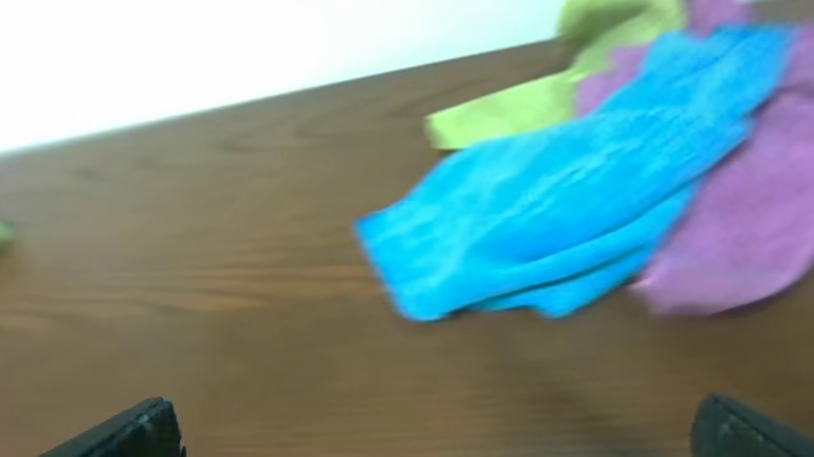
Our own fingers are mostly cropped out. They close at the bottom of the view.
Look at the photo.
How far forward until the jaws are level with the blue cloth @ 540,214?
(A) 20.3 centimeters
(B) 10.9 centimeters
A
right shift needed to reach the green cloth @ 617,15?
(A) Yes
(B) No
A
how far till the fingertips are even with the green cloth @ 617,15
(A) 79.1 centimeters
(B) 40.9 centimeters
B
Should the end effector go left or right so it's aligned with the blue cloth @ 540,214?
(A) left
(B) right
B
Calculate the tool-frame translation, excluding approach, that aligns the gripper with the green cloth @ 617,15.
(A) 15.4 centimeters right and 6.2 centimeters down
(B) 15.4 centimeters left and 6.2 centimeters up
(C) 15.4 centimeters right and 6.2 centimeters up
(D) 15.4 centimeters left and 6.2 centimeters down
C
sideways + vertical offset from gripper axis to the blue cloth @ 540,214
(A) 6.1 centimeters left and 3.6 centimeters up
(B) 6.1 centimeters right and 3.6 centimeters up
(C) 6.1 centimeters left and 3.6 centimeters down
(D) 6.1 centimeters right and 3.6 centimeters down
D
